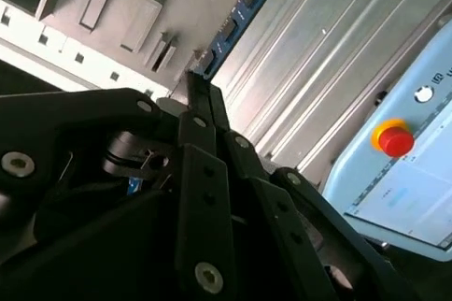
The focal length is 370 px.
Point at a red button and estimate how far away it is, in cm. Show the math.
Position in the image: (396, 141)
Opposite edges: (384, 129), (407, 153)
Apparent span = sqrt((407 - 384)^2 + (153 - 129)^2) = 33 px
Real span ≈ 3.0 cm
Distance from the camera = focal length * real span / apparent span = 370 * 3.0 / 33 = 33.6 cm
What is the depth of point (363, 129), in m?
0.368
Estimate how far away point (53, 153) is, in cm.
8.1
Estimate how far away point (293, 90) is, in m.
0.390
